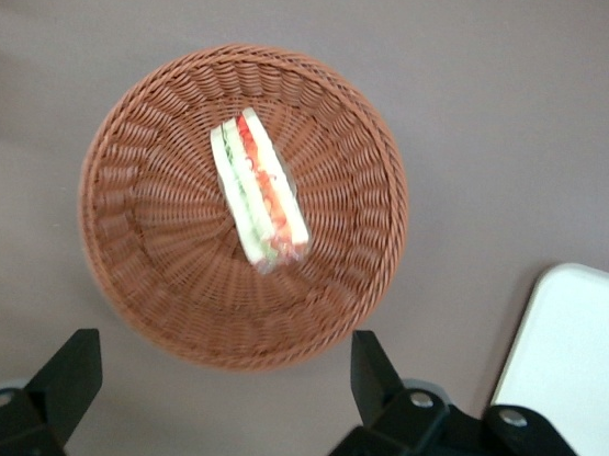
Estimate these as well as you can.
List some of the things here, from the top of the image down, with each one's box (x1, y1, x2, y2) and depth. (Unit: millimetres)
1. brown wicker basket: [80, 45, 407, 369]; 422 mm
2. wrapped sandwich: [211, 109, 309, 273]; 308 mm

